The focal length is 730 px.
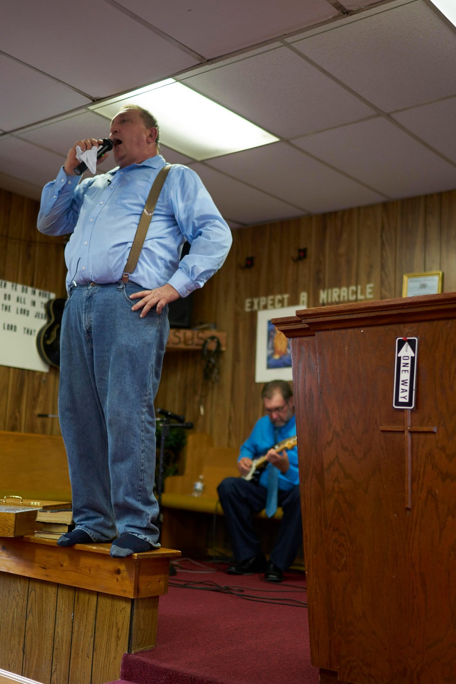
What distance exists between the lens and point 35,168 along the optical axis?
506cm

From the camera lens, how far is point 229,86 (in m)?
3.84

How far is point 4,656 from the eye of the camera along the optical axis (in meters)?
2.61

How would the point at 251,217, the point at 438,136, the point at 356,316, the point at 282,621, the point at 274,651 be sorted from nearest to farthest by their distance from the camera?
the point at 356,316 → the point at 274,651 → the point at 282,621 → the point at 438,136 → the point at 251,217

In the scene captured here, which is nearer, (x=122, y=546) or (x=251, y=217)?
(x=122, y=546)

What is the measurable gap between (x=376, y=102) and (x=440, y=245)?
1.37m

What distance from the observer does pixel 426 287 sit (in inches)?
194

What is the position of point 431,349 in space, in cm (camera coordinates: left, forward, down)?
(-46, 162, 2)

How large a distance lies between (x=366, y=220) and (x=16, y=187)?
2594 mm

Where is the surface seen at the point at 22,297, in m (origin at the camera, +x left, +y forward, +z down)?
(1.57, 5.60, -0.33)

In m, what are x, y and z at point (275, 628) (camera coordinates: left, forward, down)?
(-0.17, 2.50, 1.00)

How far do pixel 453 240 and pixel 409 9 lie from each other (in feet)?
6.69

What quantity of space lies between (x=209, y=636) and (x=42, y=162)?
358cm

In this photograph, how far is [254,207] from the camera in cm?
554

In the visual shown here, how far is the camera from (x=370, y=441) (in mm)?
1691

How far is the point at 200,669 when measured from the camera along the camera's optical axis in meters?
1.98

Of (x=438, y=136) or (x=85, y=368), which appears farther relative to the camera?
(x=438, y=136)

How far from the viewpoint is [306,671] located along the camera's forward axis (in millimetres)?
1951

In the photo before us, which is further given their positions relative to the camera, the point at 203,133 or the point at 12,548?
the point at 203,133

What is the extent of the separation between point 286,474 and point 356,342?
103 inches

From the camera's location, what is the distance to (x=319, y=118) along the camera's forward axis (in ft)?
13.4

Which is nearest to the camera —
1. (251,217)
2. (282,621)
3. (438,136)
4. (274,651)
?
(274,651)

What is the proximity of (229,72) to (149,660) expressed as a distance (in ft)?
9.15
